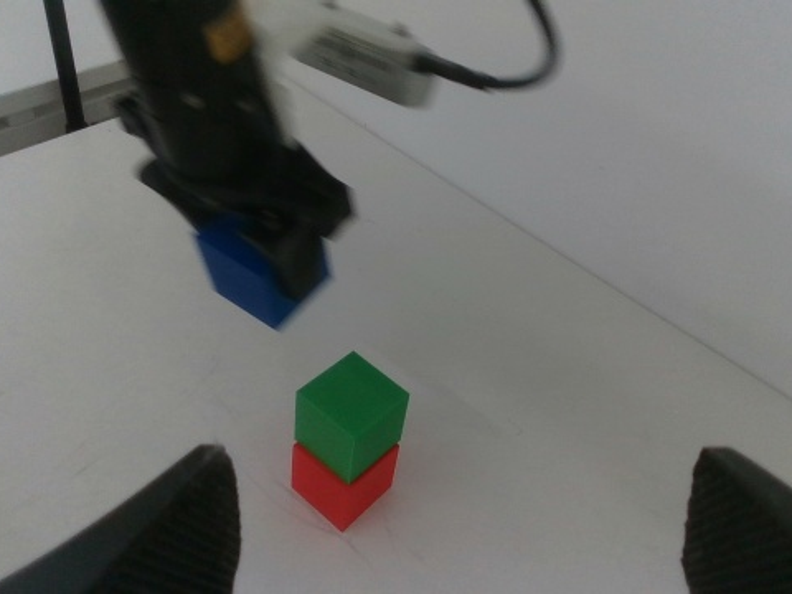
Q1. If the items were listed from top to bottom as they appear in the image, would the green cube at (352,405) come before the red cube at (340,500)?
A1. Yes.

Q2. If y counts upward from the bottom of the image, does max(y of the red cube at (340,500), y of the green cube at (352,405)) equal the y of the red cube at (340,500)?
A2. No.

